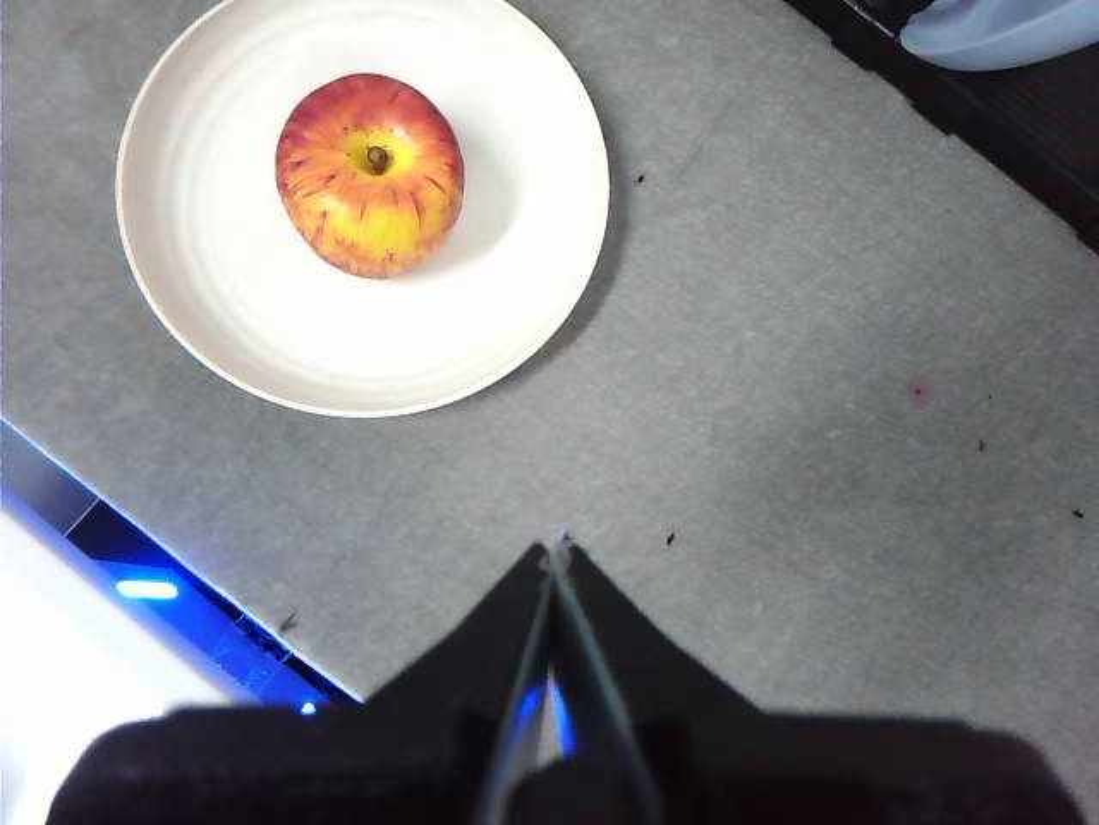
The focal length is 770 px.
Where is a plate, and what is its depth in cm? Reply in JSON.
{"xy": [318, 339], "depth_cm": 33.1}
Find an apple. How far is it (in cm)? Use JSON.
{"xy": [368, 155], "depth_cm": 28.8}
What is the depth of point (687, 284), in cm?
35.1
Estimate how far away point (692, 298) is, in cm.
35.0
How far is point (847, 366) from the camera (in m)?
0.350
